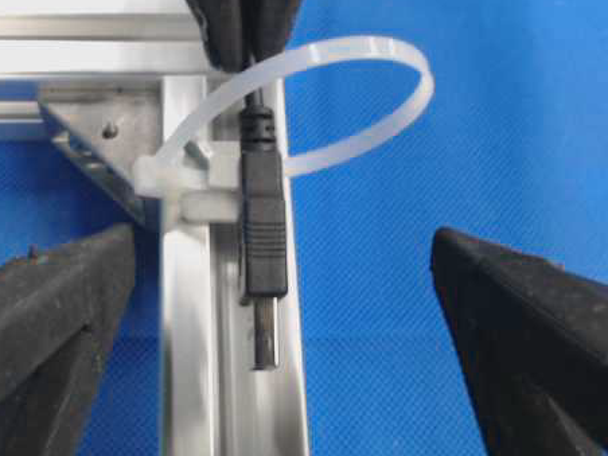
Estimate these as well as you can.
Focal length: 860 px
- Tell me the distance from the camera to point (218, 168). Roughly is fine.
- 19 centimeters
- Tell me the distance from the camera to point (584, 143). Roughly is fine.
- 25 centimeters
- Tell me the distance from the camera to point (195, 117). Roughly is fine.
- 17 centimeters
- Tell me the distance from the camera to point (534, 110). Roughly is fine.
- 25 centimeters
